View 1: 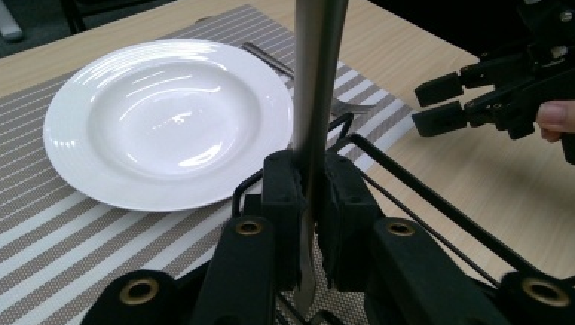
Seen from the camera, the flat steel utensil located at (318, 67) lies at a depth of 7.4cm.
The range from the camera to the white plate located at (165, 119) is 31.0cm.
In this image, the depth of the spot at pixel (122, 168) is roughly 25.8cm.
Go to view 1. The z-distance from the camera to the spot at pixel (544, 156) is 35.1cm.
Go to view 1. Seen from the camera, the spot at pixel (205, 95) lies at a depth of 33.6cm.
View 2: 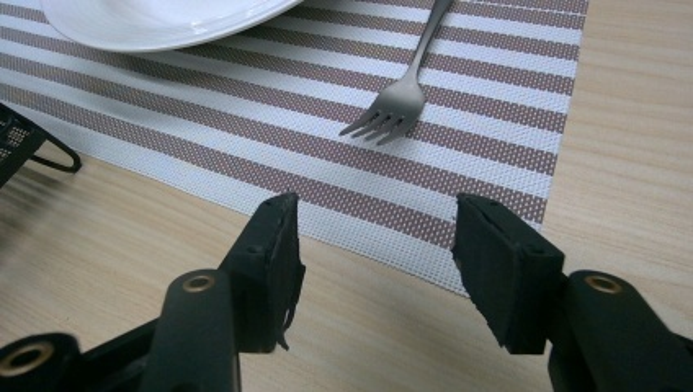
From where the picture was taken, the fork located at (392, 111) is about 17.0cm away.
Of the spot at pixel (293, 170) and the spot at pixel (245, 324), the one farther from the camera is the spot at pixel (293, 170).
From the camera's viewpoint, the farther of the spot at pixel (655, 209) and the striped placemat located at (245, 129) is the striped placemat located at (245, 129).
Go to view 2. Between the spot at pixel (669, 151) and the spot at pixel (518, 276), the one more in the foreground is the spot at pixel (518, 276).
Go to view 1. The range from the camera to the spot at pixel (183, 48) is 34.0cm.
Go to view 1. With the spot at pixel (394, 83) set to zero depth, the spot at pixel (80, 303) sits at -18.7cm.
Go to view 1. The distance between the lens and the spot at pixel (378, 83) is 39.6cm.
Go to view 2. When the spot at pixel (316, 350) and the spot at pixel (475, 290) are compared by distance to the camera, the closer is the spot at pixel (475, 290).
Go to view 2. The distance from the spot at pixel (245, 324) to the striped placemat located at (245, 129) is 13.0cm.
